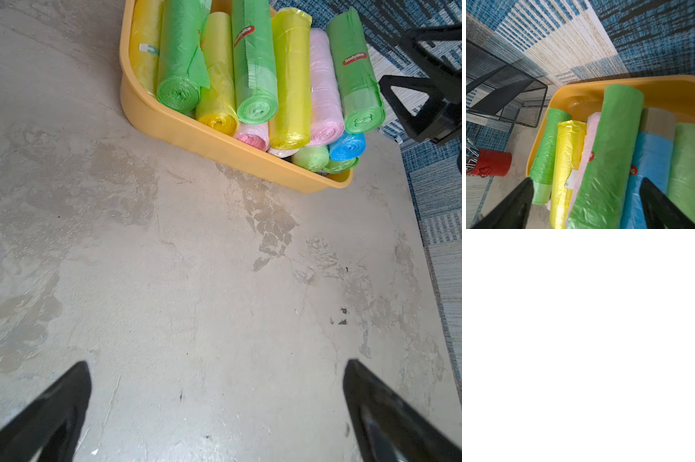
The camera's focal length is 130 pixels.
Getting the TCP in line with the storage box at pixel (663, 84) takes 4.6 in right and 1.5 in up.
